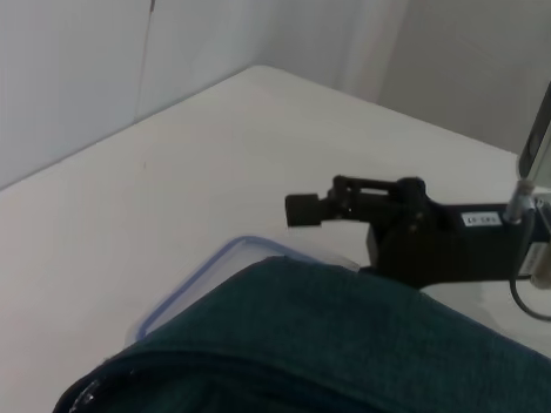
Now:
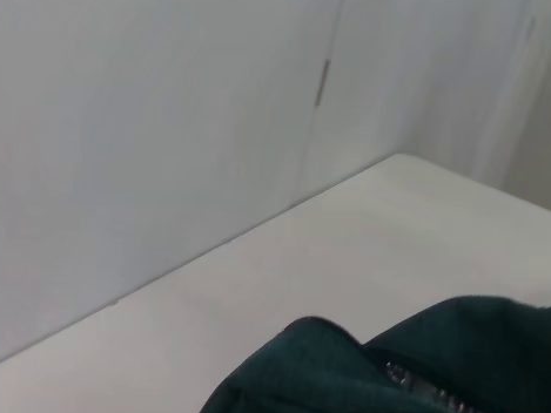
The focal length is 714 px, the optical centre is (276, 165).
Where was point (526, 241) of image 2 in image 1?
[378, 145]
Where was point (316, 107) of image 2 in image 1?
[149, 14]
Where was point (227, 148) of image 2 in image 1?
[40, 58]
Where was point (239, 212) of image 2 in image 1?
[68, 130]
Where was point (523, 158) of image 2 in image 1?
[394, 71]
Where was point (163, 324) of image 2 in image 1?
out of view
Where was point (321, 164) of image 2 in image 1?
[165, 77]
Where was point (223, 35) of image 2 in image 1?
out of view
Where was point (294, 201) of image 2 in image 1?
[137, 117]
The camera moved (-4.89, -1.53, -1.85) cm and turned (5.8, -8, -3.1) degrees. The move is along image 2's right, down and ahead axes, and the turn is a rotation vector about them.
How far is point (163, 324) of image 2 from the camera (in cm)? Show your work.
Match in image 1: out of view, so can't triangulate
Estimated depth: about 46.8 cm
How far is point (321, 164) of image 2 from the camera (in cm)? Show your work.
Match in image 1: (165, 77)
Lens distortion: small
Corrected for the turn = (165, 77) rotated by (-5.8, 8, 3.1) degrees = (269, 147)
Parallax in x = 269 - 321 = -52 px
Pixels from centre = 269 - 276 = -7 px
Depth = (focal length * move right - pixels from centre * move ahead) / parallax = (714 * (-4.89) - (-7) * (-1.85)) / (-52) = (-3491.46 - 12.95) / (-52) = -3504.41 / (-52) = 67.4 cm
